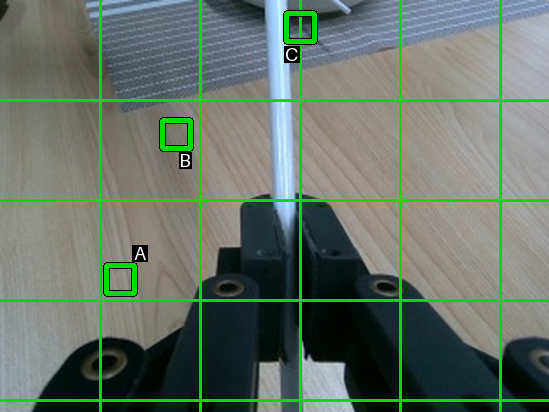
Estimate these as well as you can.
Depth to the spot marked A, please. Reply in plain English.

18.4 centimetres, roughly.

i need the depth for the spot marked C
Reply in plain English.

35.2 centimetres, roughly.

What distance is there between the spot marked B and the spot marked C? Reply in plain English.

About 17.8 centimetres, straight-line.

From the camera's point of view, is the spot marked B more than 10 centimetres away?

yes

